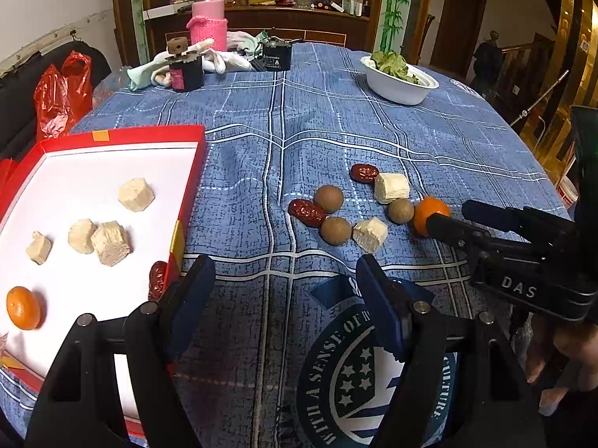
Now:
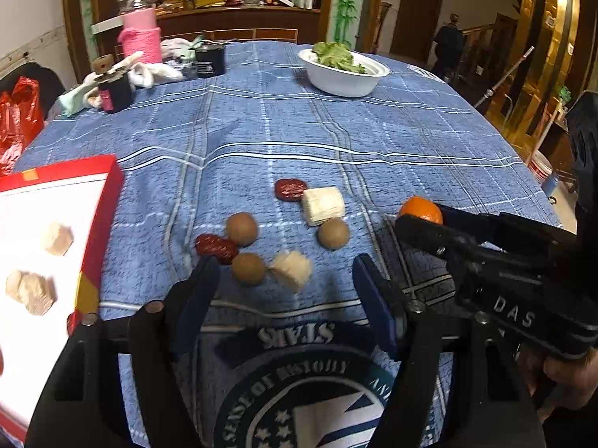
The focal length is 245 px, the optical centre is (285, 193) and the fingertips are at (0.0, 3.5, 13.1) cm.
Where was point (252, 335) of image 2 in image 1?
[343, 281]
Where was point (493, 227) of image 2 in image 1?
[515, 220]
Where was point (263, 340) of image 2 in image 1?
[351, 286]
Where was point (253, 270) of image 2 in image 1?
[342, 230]
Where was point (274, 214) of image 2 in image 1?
[351, 192]
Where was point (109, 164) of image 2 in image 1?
[199, 132]
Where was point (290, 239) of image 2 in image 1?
[364, 212]
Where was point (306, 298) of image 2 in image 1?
[379, 259]
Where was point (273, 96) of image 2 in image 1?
[337, 95]
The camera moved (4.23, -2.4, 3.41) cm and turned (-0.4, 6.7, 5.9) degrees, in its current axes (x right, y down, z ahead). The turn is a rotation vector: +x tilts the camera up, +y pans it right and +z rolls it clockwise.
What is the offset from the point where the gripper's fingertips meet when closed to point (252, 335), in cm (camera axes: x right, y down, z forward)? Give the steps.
In image 1: (343, 281)
Lens distortion: too large to triangulate
Depth ~ 11.4 cm
Right of the camera ~ -1.8 cm
Down from the camera ~ 7.6 cm
From the fingertips = (right, down, depth) - fingertips = (-1.8, 7.6, 11.4) - (0.0, 3.5, 13.1) = (-1.8, 4.1, -1.7) cm
Between the fingers? no
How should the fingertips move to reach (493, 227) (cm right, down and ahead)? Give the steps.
In image 1: (515, 220)
Lens distortion: too large to triangulate
Depth ~ 11.6 cm
Right of the camera ~ 13.7 cm
Down from the camera ~ 2.3 cm
From the fingertips = (right, down, depth) - fingertips = (13.7, 2.3, 11.6) - (0.0, 3.5, 13.1) = (13.7, -1.2, -1.5) cm
Between the fingers? no
